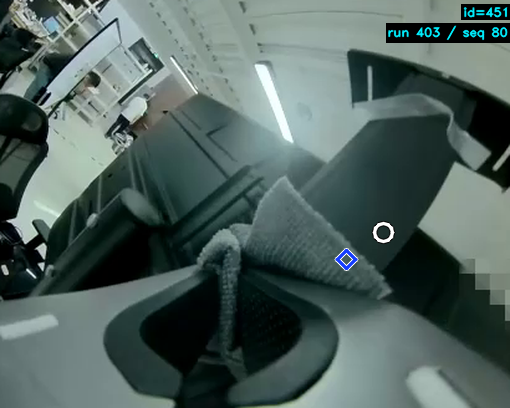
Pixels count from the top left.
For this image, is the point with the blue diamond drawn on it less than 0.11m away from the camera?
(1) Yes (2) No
1
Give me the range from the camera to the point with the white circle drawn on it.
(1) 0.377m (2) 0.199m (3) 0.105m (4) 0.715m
3
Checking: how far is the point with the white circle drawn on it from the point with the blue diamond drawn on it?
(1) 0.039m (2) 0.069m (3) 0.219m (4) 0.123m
1
